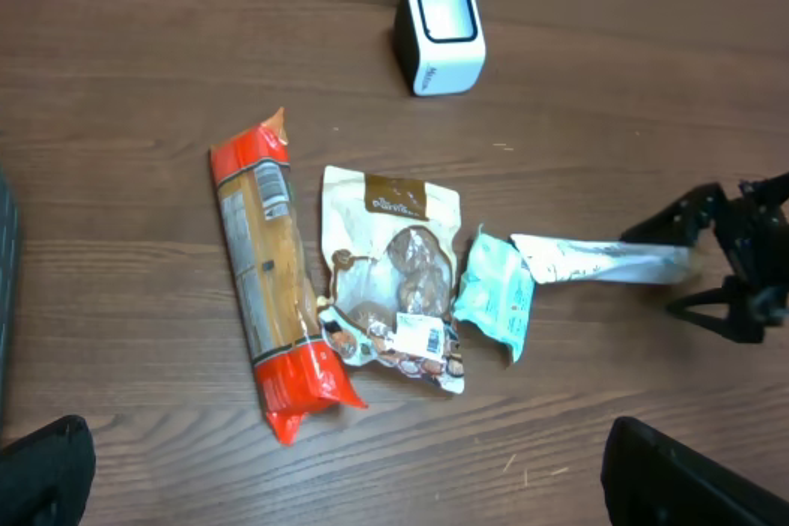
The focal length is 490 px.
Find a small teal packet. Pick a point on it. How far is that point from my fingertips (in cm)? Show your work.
Where the fingertips would meet: pixel (335, 443), depth ≈ 9.5 cm
Small teal packet: pixel (493, 304), depth ≈ 47.6 cm
Forward = object depth - fingertip depth = 47.6 - 9.5 = 38.1 cm
Right of the fingertips ≈ 15.1 cm
Down from the fingertips ≈ -0.1 cm
Total distance = √(forward² + right² + down²) = √(38.1² + 15.1² + (-0.1)²) = 41.0 cm
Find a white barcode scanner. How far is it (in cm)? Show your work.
Location: (436, 36)
Edge pixels: (394, 47), (484, 47)
Span in pixels = 484 - 394 = 90 px
Actual span ≈ 11.2 cm
Distance from the camera = focal length · actual span / span in pixels = 490 · 11.2 / 90 = 61.0 cm
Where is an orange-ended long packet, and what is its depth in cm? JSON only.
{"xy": [300, 372], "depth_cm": 38.9}
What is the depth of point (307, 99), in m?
0.571
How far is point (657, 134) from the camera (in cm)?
66.7
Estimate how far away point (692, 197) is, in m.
0.432
